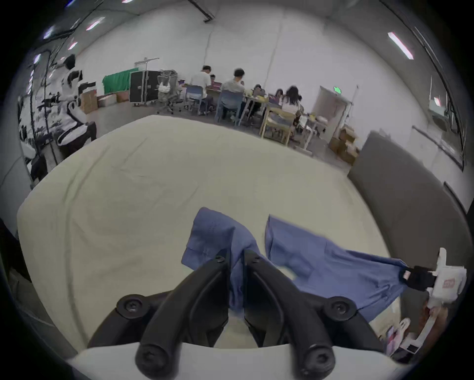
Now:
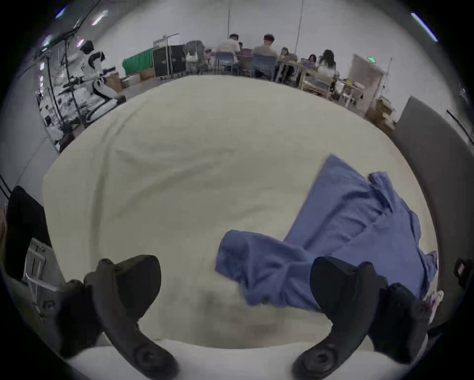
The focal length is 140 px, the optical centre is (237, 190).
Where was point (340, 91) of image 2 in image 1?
[303, 125]
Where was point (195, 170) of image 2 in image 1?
[131, 256]
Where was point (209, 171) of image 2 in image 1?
[140, 259]
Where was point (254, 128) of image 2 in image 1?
[183, 208]
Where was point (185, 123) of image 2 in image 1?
[128, 198]
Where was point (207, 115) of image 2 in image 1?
[147, 189]
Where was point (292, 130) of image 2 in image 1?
[220, 206]
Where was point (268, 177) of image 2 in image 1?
[183, 266]
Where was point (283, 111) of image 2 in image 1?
[220, 178]
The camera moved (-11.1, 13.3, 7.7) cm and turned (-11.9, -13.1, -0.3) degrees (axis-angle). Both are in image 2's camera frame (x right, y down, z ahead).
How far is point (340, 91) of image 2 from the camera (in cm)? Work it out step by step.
In image 1: (303, 125)
Lens distortion: too large to triangulate
Estimated depth ≈ 242.9 cm
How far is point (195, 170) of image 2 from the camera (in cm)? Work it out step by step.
In image 1: (131, 256)
Lens distortion: too large to triangulate
Estimated depth ≈ 24.9 cm
